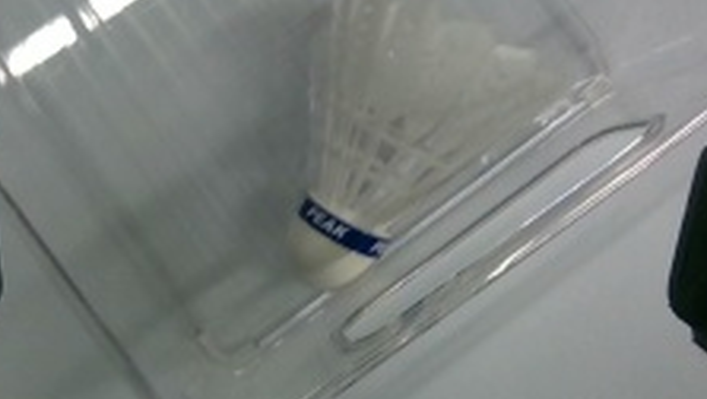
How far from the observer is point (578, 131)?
22.1 centimetres

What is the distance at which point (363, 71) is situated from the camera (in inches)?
6.75

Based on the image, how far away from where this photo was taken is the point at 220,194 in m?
0.204

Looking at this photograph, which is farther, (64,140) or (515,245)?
(515,245)

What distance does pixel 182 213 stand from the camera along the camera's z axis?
202mm

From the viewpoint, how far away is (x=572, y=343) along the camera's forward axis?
0.221m

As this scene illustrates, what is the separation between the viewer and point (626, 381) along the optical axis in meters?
0.224

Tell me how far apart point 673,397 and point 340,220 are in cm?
12.6

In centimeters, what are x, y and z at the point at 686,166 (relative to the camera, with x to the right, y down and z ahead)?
(10.2, -1.1, 22.7)

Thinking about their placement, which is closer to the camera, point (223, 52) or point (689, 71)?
point (223, 52)

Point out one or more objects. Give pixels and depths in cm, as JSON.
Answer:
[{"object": "shuttlecock", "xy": [397, 144], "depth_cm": 17.2}]

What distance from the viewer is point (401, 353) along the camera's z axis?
21.3 centimetres

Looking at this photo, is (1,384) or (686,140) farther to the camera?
(686,140)

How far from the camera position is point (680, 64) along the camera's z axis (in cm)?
22.6

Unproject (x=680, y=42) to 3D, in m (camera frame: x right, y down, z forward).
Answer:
(0.102, -0.050, 0.226)

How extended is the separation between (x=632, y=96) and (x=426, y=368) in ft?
0.347

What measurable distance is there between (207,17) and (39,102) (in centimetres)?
5.7

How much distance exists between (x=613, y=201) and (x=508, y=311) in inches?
1.86
